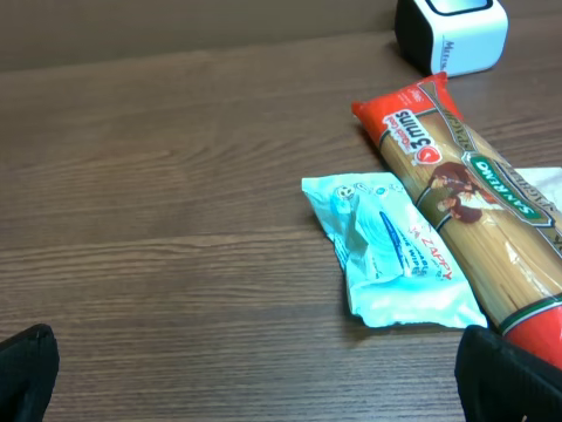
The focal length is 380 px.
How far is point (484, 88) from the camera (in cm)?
42.6
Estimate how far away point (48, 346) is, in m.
0.092
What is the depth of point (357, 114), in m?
0.386
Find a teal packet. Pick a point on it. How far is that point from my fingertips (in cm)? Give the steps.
Where the fingertips would meet: pixel (246, 347), depth ≈ 9.5 cm
Teal packet: pixel (408, 285), depth ≈ 23.4 cm
Forward = object depth - fingertip depth = 23.4 - 9.5 = 13.9 cm
Right of the fingertips ≈ 9.9 cm
Down from the fingertips ≈ 1.1 cm
Distance = √(forward² + right² + down²) = √(13.9² + 9.9² + 1.1²) = 17.1 cm
